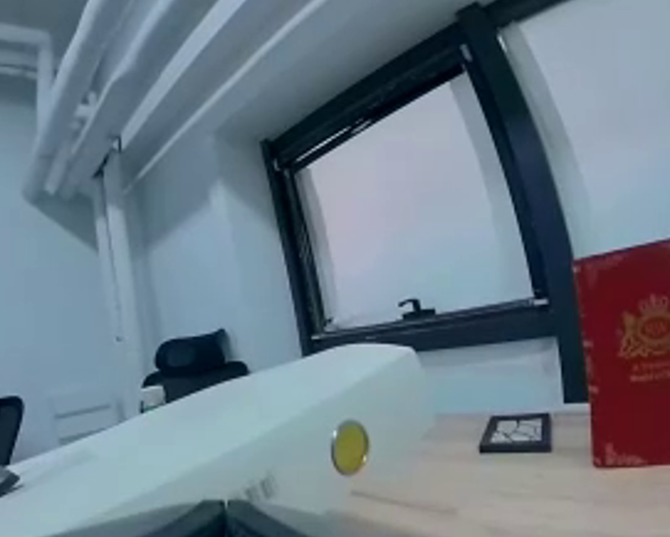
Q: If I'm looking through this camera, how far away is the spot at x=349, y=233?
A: roughly 144 centimetres
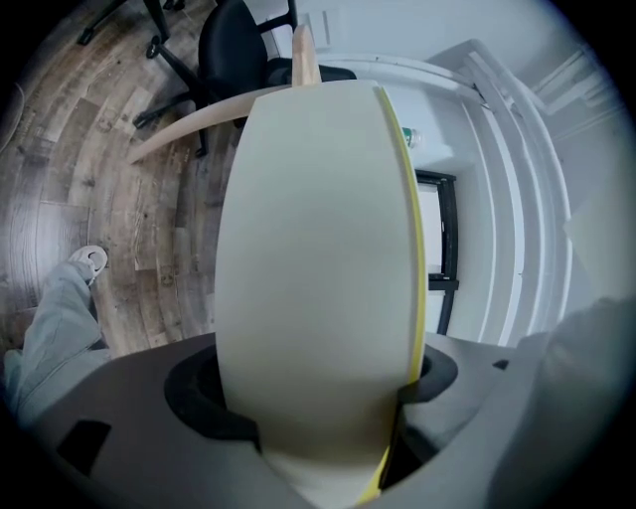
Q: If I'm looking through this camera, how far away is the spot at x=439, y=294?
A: roughly 106 centimetres
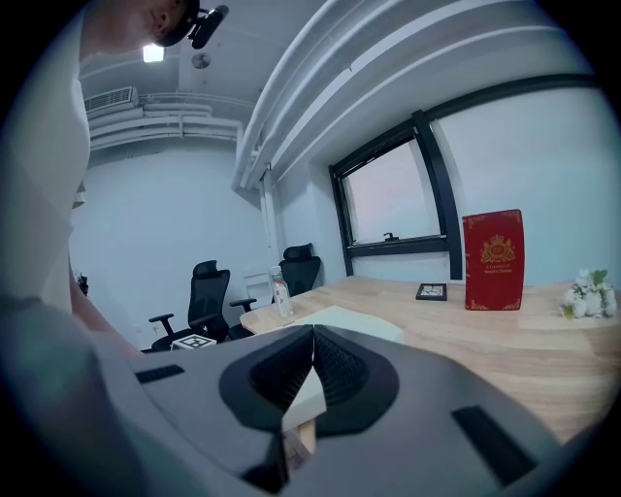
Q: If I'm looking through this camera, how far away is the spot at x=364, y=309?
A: roughly 49 centimetres
